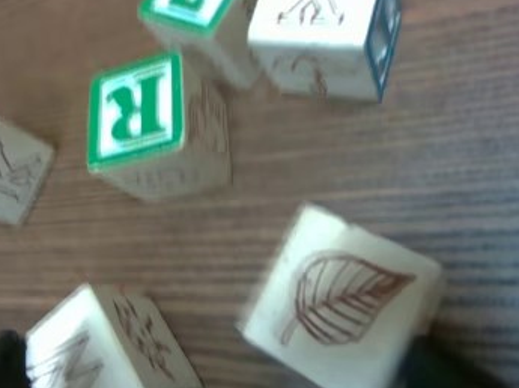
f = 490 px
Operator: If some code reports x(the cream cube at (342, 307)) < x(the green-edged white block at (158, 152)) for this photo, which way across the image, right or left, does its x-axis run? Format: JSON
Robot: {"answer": "left"}
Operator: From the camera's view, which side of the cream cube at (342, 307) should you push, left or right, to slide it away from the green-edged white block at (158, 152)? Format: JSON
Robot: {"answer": "left"}
